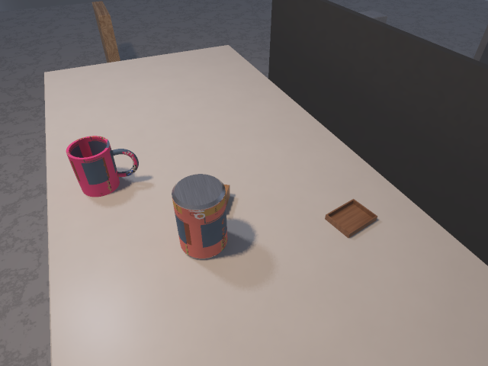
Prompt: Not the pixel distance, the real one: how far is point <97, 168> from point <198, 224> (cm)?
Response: 23.6 centimetres

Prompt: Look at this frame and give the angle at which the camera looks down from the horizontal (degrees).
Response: 40 deg

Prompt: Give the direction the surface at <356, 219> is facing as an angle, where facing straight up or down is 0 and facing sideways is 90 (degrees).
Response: 0 deg

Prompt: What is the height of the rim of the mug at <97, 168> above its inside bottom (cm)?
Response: 7.7 centimetres

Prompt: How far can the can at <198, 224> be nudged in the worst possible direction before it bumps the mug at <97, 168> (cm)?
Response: 15.7 centimetres

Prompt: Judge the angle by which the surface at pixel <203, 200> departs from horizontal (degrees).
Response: 0 deg

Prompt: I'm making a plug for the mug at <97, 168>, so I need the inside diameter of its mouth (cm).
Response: 6.2 centimetres

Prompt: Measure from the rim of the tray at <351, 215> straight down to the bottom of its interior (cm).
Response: 0.8 centimetres

